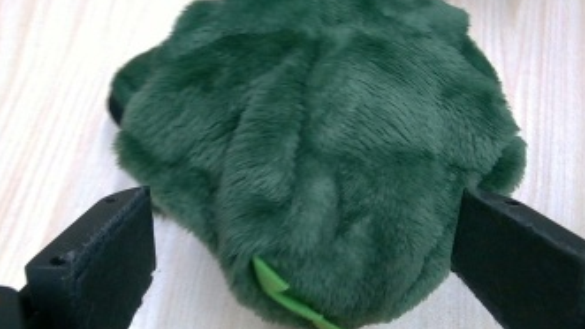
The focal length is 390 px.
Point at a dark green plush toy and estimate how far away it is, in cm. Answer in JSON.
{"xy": [319, 140], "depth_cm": 12.1}
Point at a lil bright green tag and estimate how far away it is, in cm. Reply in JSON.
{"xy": [271, 282], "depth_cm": 11.7}
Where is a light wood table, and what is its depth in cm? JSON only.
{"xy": [2, 78], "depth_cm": 21.6}
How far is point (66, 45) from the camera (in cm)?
22.1
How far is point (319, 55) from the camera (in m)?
0.131
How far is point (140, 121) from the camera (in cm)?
13.7
